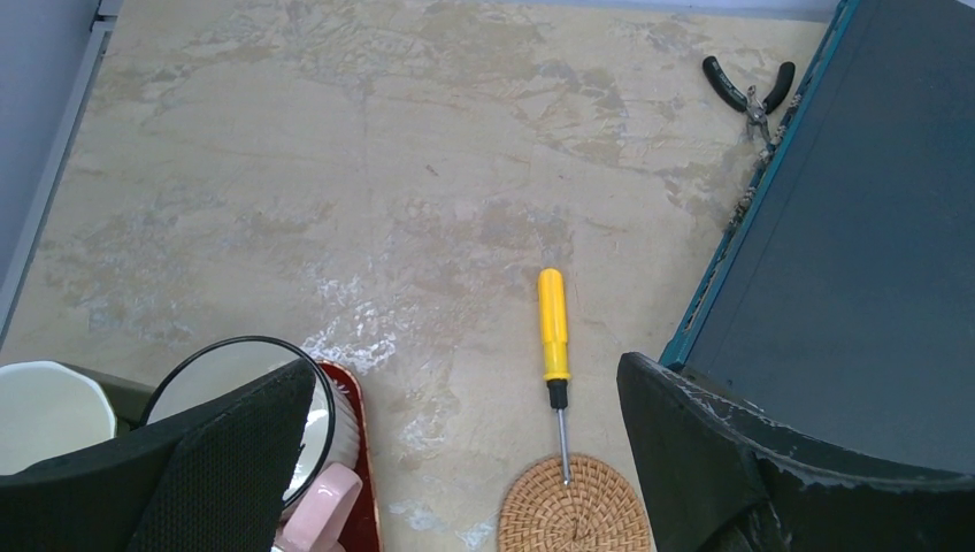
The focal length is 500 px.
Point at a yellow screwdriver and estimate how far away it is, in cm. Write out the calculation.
Location: (550, 278)
Edges: (550, 268), (562, 474)
Size in pixels = sqrt((562 - 550)**2 + (474 - 268)**2) = 206 px
Actual size ~ 14.1 cm
Depth = focal length * actual size / size in pixels = 500 * 14.1 / 206 = 34.2 cm
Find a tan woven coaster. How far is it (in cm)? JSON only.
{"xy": [583, 516], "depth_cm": 31.5}
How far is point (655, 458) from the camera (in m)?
0.116
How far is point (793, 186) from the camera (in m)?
0.365
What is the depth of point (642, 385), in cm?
12.6
